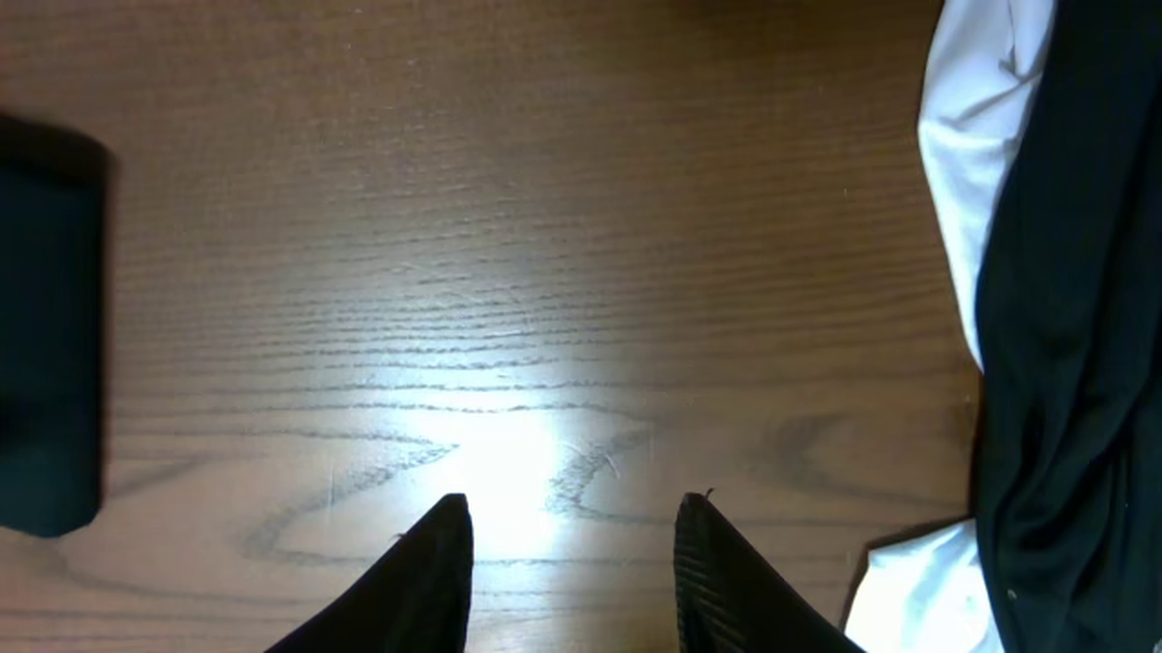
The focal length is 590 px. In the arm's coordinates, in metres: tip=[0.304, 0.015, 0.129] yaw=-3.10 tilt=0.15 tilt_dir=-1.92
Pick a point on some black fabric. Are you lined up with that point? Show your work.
Black fabric: at (55, 164)
Where the gripper would land: (557, 309)
Offset right in the picture ≈ -0.178 m
Offset up in the picture ≈ 0.055 m
Picture right, in the arm's axes = (cos(yaw), sin(yaw)) = (cos(-3.10), sin(-3.10)) = (-0.999, -0.042)
Picture up, in the arm's axes = (-sin(yaw), cos(yaw)) = (0.042, -0.999)
Move = offset right × picture right + offset up × picture up = -0.178 × (-0.999, -0.042) + 0.055 × (0.042, -0.999) = (0.180, -0.047) m
New position = tip + move = (0.304, 0.015) + (0.180, -0.047) = (0.484, -0.032) m
Distance to move = √(0.180² + (-0.047)²) = 0.186 m
Lined up (within 0.02 m)? 0.186 ≥ 0.02, so no
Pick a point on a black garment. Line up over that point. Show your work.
Black garment: at (1066, 497)
Where the gripper would land: (557, 309)
Offset right in the picture ≈ 0.211 m
Offset up in the picture ≈ -0.079 m
Picture right, in the arm's axes = (cos(yaw), sin(yaw)) = (cos(-3.10), sin(-3.10)) = (-0.999, -0.042)
Picture up, in the arm's axes = (-sin(yaw), cos(yaw)) = (0.042, -0.999)
Move = offset right × picture right + offset up × picture up = 0.211 × (-0.999, -0.042) + (-0.079) × (0.042, -0.999) = (-0.214, 0.070) m
New position = tip + move = (0.304, 0.015) + (-0.214, 0.070) = (0.090, 0.085) m
Distance to move = √((-0.214)² + 0.070²) = 0.225 m
Already lined up (within 0.02 m)? 0.225 ≥ 0.02, so no
